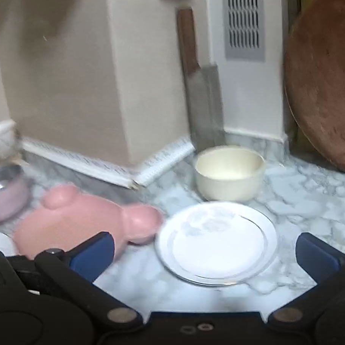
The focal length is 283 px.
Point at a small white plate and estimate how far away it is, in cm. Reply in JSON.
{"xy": [218, 244], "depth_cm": 36.5}
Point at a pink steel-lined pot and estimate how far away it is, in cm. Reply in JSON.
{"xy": [1, 198], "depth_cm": 39.0}
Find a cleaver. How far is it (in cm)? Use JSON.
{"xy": [203, 89], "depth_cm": 49.6}
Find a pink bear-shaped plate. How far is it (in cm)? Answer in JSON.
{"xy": [76, 218], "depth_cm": 41.7}
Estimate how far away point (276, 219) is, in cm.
40.6
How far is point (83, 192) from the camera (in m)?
0.499
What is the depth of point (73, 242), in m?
0.371
